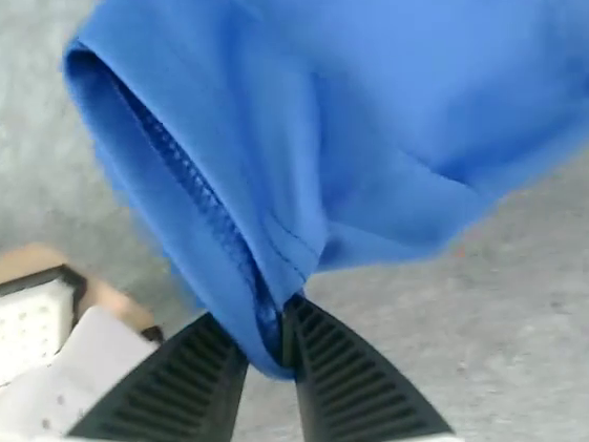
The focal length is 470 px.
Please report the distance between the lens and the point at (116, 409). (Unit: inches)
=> ~3.3 inches.
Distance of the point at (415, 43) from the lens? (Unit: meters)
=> ~0.183 meters.
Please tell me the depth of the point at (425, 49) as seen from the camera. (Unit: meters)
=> ~0.184 meters.
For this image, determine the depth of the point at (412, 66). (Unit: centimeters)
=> ~18.6 centimeters.
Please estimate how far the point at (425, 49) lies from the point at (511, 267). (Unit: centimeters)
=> ~12.0 centimeters.
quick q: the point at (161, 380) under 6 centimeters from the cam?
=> No.
